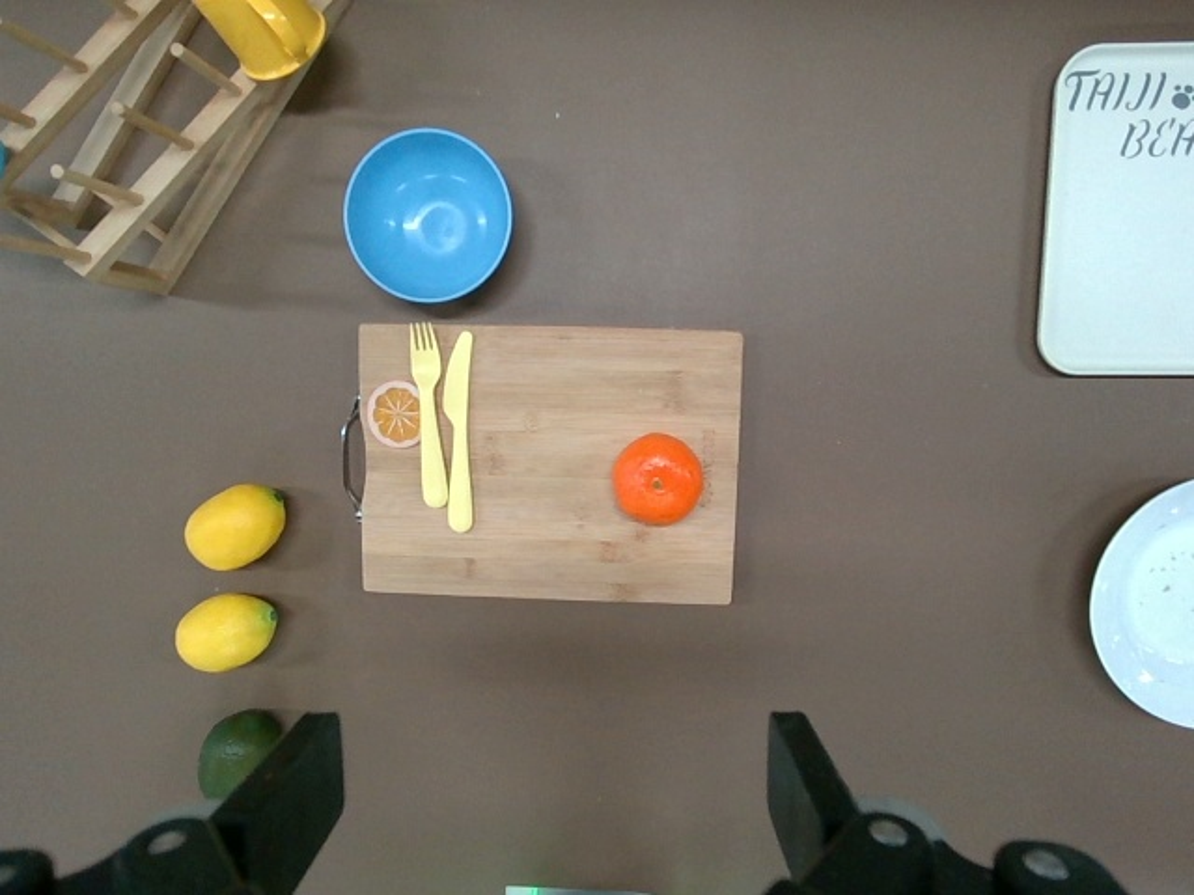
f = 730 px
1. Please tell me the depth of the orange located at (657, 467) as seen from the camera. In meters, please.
0.566 m.
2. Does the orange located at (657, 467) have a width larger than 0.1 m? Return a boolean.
False
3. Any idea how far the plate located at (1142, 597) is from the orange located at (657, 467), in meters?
0.450 m.
